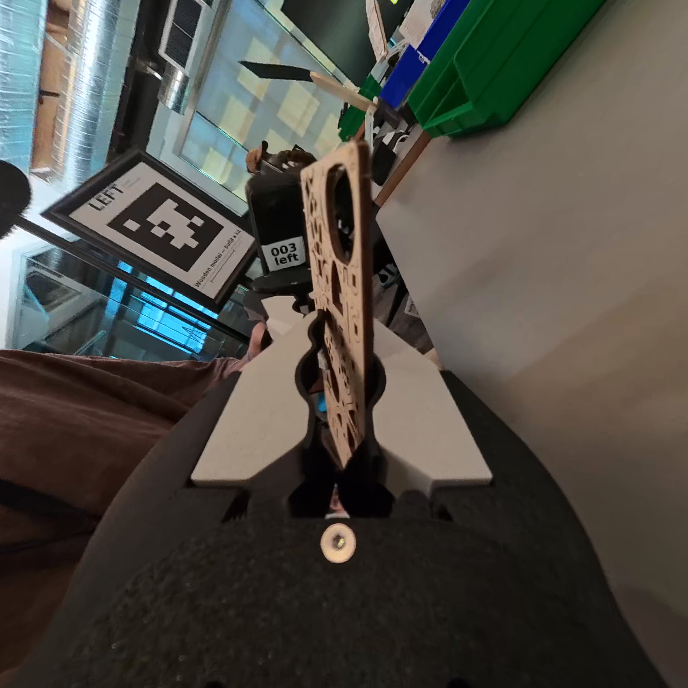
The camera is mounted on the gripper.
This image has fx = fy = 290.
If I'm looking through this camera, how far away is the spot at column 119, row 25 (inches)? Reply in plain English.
The spot at column 119, row 25 has a depth from the camera of 92.8 inches.

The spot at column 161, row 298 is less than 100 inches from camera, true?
yes

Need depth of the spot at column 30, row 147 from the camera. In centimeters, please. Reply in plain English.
The depth of the spot at column 30, row 147 is 233.1 centimeters.

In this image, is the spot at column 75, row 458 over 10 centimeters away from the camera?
yes

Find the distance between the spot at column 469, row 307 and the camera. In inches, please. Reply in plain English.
The z-distance from the camera to the spot at column 469, row 307 is 9.9 inches.

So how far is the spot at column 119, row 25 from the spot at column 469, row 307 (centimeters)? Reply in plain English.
The 3D distance between the spot at column 119, row 25 and the spot at column 469, row 307 comes to 384.8 centimeters.

